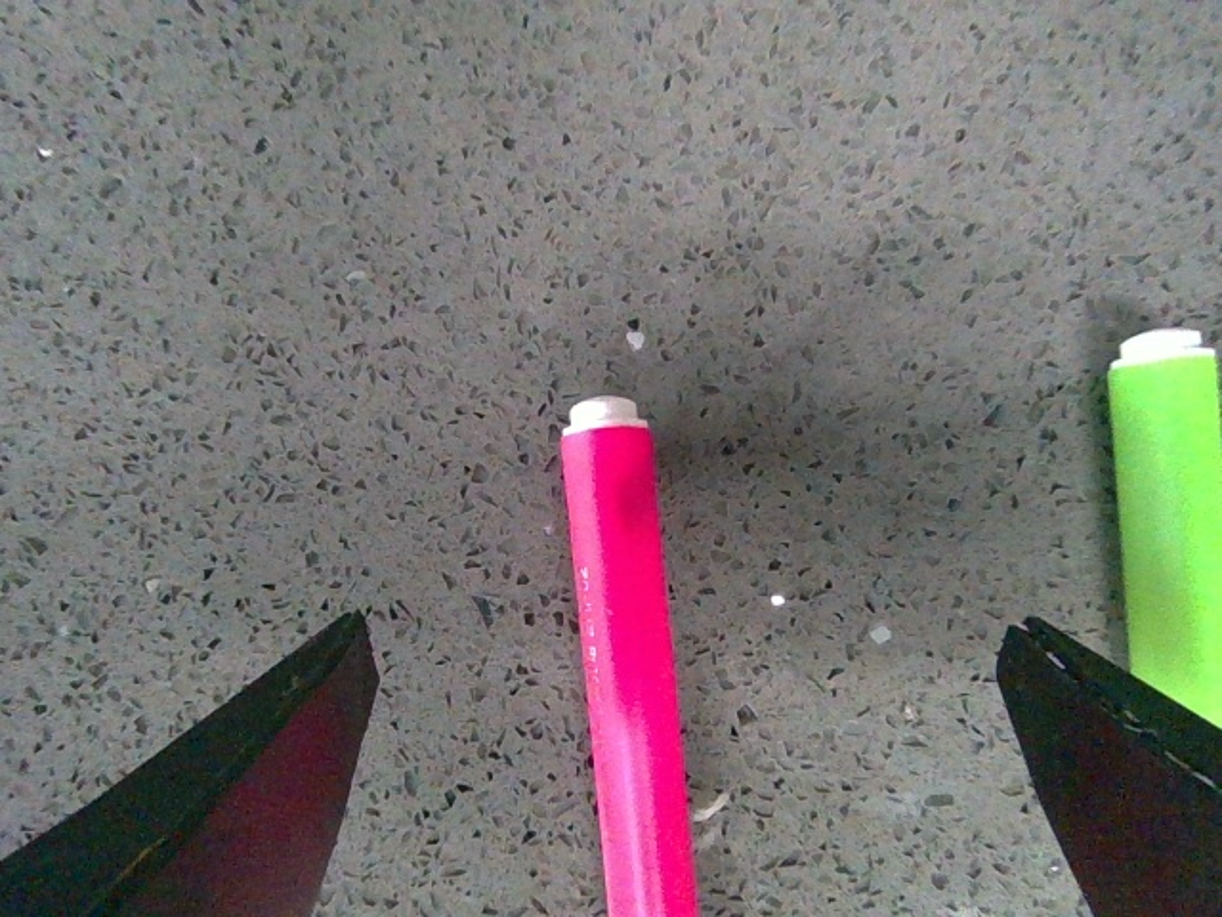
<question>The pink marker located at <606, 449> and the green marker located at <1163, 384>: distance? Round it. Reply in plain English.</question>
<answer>About 4 in apart.</answer>
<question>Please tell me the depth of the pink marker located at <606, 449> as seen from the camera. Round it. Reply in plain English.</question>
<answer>Looks like 5 in.</answer>
